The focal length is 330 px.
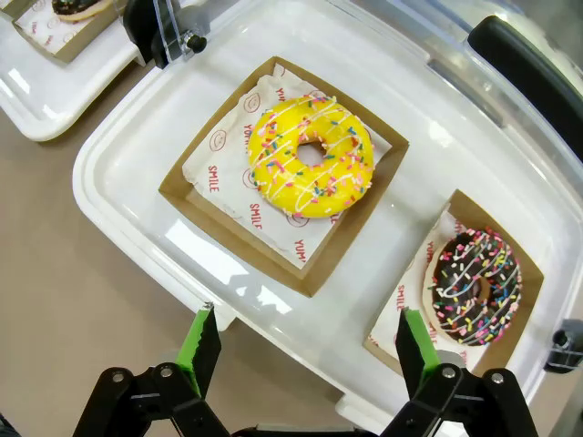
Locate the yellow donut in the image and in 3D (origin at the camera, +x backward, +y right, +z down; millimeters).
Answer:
(310, 155), at (-250, 11, -54)

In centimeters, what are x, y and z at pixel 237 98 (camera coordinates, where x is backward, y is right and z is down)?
(-23.6, -4.5, -9.6)

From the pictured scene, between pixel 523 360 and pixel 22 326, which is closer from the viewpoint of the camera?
pixel 22 326

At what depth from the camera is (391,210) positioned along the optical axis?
26.0 cm

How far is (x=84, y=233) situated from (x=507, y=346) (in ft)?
1.228

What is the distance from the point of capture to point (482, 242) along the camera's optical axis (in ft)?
0.751

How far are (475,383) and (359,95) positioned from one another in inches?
9.90

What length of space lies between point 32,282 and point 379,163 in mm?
314

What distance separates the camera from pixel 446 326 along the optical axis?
8.67 inches

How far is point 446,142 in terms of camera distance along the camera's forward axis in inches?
11.06

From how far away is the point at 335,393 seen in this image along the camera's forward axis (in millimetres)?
239

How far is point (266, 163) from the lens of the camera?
0.225m

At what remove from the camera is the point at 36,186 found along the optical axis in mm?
232

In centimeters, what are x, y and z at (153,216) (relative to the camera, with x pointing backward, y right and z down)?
(-23.4, -10.8, -0.7)

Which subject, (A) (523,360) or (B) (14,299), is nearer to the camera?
(B) (14,299)

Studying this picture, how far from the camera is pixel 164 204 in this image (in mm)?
237

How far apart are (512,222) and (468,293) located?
11.8 cm
